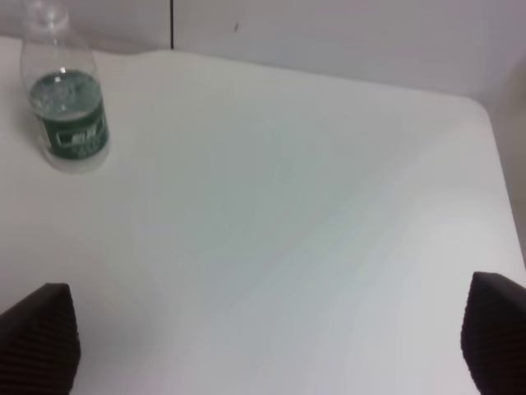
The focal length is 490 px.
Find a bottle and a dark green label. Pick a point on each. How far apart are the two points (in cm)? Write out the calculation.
Bottle: pixel (61, 84), depth ≈ 38.1 cm
Dark green label: pixel (76, 139), depth ≈ 41.9 cm
Difference across the image ≈ 3.7 cm
Depth difference = 41.9 - 38.1 = 3.8 cm
Distance = √(difference across the image² + depth difference²) = √(3.7² + 3.8²) = 5.3 cm
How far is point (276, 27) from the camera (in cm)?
56.6
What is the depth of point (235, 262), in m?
0.432
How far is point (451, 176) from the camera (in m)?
0.532
